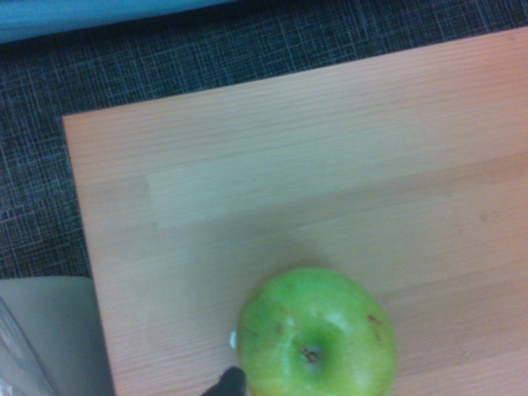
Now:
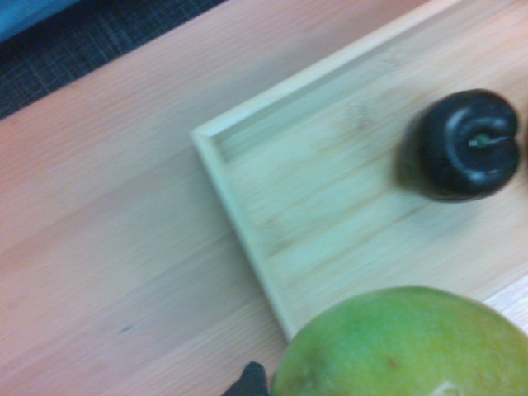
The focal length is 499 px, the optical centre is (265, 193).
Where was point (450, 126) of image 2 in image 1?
out of view
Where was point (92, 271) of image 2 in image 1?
out of view
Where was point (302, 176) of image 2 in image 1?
out of view
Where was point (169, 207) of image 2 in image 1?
out of view
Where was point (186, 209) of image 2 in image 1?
out of view
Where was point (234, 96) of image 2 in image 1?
out of view
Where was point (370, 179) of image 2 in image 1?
out of view
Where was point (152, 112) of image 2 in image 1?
out of view
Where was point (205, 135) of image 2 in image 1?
out of view
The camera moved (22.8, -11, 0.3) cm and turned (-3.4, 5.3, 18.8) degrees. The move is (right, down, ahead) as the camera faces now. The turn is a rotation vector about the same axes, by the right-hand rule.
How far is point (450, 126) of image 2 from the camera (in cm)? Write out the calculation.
Match in image 1: out of view, so can't triangulate
Estimated depth ~ 25.0 cm
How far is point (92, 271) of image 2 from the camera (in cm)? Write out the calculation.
Match in image 1: out of view, so can't triangulate
Estimated depth ~ 27.1 cm
